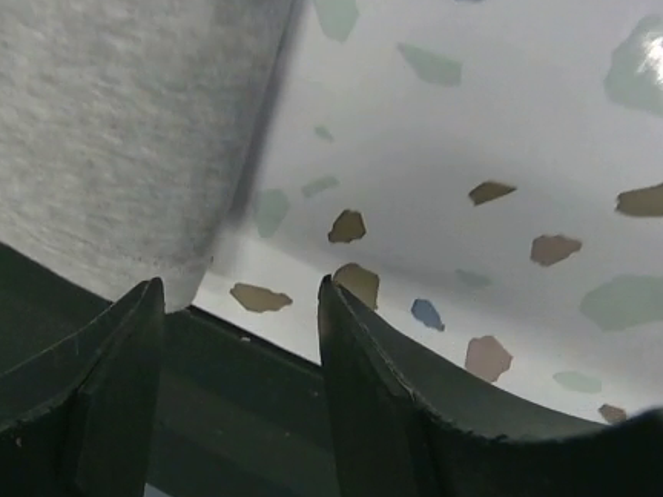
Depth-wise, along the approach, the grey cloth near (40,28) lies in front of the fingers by 0.050 m.
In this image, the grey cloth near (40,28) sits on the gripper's left.
